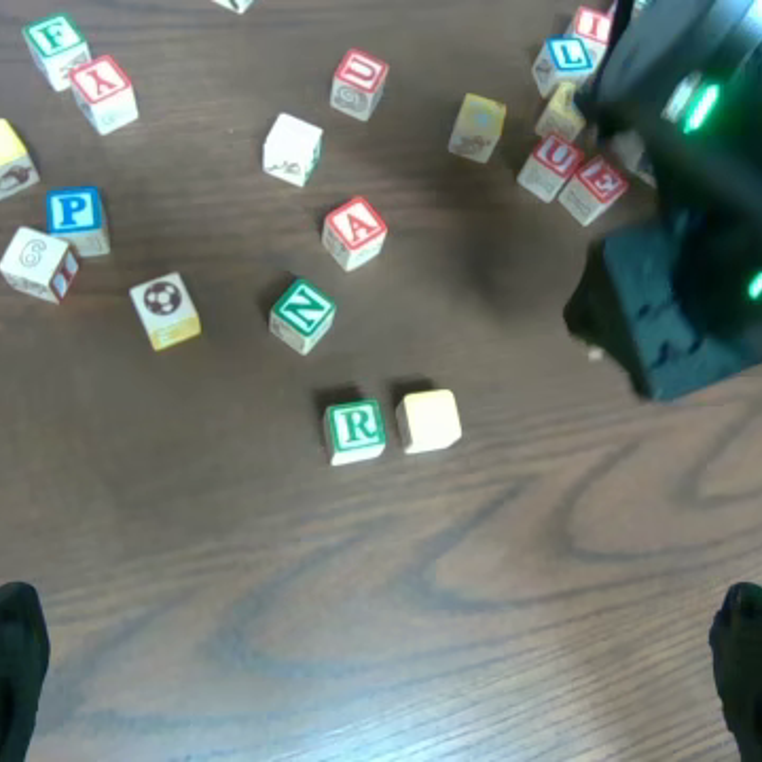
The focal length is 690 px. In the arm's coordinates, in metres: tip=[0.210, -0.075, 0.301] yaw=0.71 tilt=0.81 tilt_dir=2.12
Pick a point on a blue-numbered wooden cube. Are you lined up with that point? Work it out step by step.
Blue-numbered wooden cube: at (75, 202)
Spot straight below the gripper: (275, 624)
Error right in the picture ≈ -0.133 m
Error up in the picture ≈ 0.233 m
Picture right, in the arm's axes = (cos(yaw), sin(yaw)) = (cos(0.71), sin(0.71)) = (0.758, 0.652)
Picture up, in the arm's axes = (-sin(yaw), cos(yaw)) = (-0.652, 0.758)
Move = error right · picture right + error up · picture up = -0.133 · (0.758, 0.652) + 0.233 · (-0.652, 0.758) = (-0.253, 0.090) m
Target = tip + move = (0.210, -0.075) + (-0.253, 0.090) = (-0.043, 0.015) m
Distance to move = √((-0.253)² + 0.090²) = 0.269 m
Lined up (within 0.02 m)? 0.269 ≥ 0.02, so no
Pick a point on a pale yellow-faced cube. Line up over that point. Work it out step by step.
Pale yellow-faced cube: at (426, 411)
Spot straight below the gripper: (275, 624)
Error right in the picture ≈ 0.080 m
Error up in the picture ≈ 0.120 m
Picture right, in the arm's axes = (cos(yaw), sin(yaw)) = (cos(0.71), sin(0.71)) = (0.758, 0.652)
Picture up, in the arm's axes = (-sin(yaw), cos(yaw)) = (-0.652, 0.758)
Move = error right · picture right + error up · picture up = 0.080 · (0.758, 0.652) + 0.120 · (-0.652, 0.758) = (-0.018, 0.143) m
Target = tip + move = (0.210, -0.075) + (-0.018, 0.143) = (0.192, 0.068) m
Distance to move = √((-0.018)² + 0.143²) = 0.144 m
Already lined up (within 0.02 m)? 0.144 ≥ 0.02, so no
